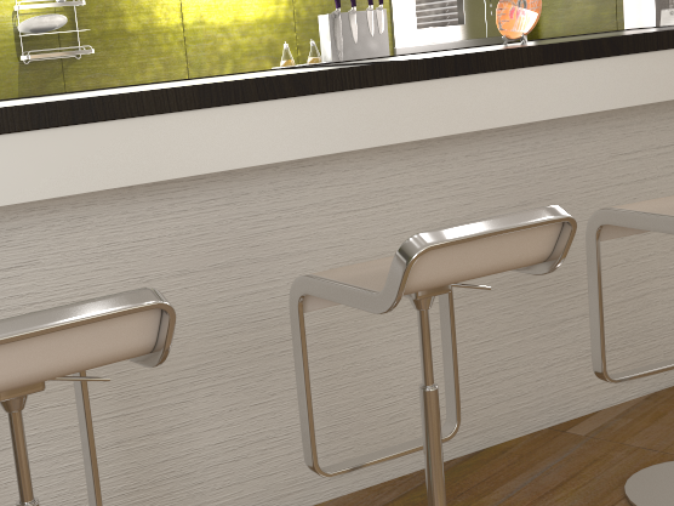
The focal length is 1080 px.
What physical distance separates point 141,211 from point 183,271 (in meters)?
0.18

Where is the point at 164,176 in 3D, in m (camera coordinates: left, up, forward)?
(0.37, 0.16, 2.29)

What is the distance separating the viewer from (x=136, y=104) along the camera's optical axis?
223cm

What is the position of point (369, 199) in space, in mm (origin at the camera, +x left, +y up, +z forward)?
(-83, 141, 2845)

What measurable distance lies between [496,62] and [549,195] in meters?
0.58

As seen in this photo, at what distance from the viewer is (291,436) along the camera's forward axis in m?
2.80

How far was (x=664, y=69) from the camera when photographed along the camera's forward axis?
3.10m

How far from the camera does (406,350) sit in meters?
2.97

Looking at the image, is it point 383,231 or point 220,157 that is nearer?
point 220,157

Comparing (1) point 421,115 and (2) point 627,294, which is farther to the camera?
(2) point 627,294

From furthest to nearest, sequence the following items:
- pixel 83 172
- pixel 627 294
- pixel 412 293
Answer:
1. pixel 627 294
2. pixel 83 172
3. pixel 412 293

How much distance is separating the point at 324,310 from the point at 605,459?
0.90m

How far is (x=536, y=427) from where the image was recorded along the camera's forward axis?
327 cm

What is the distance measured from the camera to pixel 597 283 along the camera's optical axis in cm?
271

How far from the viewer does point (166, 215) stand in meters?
2.53

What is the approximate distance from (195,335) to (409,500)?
2.41 ft

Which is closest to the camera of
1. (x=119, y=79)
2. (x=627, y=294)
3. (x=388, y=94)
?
(x=388, y=94)

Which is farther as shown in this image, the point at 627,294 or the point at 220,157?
the point at 627,294

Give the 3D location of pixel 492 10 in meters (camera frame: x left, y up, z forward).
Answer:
(-0.72, 1.13, 5.06)

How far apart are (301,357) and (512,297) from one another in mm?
1089

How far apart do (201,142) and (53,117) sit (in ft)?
1.12

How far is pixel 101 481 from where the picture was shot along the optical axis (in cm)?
251

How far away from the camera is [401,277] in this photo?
189cm
